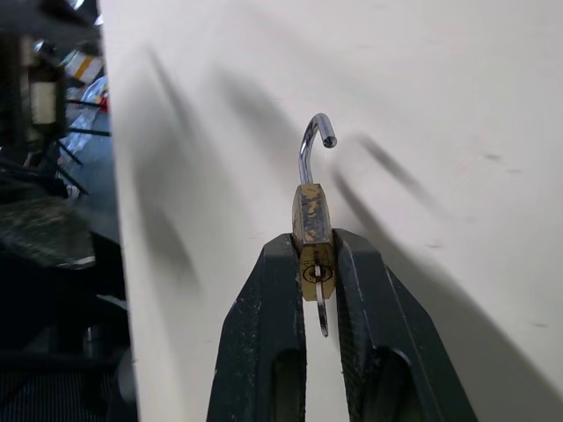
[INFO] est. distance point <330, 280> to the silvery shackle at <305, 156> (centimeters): 4.5
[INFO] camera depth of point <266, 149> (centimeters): 16.2
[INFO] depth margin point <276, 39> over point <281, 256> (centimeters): 10.7
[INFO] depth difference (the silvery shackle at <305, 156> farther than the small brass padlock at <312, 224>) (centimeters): 2.5
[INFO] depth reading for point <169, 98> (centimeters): 24.8
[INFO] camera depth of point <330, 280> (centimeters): 9.1
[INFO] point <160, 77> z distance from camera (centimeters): 26.8
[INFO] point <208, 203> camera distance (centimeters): 17.3
